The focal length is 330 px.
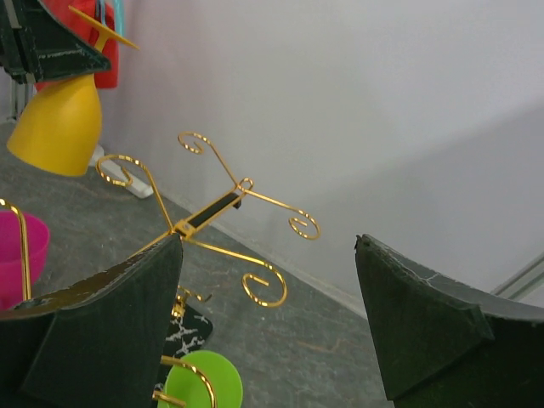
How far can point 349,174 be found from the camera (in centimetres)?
65.3

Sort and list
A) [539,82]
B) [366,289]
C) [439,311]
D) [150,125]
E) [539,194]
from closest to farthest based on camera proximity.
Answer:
[439,311] → [366,289] → [539,82] → [539,194] → [150,125]

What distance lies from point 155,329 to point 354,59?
56.4 cm

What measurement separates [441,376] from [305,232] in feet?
2.19

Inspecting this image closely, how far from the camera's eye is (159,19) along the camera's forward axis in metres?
0.64

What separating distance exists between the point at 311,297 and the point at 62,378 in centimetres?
72.6

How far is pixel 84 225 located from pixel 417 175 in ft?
2.11

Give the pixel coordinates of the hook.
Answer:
(212, 393)

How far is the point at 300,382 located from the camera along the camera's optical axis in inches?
22.99

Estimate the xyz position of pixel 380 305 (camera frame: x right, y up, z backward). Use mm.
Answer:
(38, -35, -115)

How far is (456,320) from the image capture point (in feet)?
0.23

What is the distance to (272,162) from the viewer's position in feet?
2.26

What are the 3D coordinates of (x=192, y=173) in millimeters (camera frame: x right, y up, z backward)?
(-182, 72, -762)

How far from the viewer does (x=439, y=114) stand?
1.849 ft

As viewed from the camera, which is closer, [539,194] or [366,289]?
[366,289]

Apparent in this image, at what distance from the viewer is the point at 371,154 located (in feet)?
2.05

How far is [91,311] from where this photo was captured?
0.238 feet
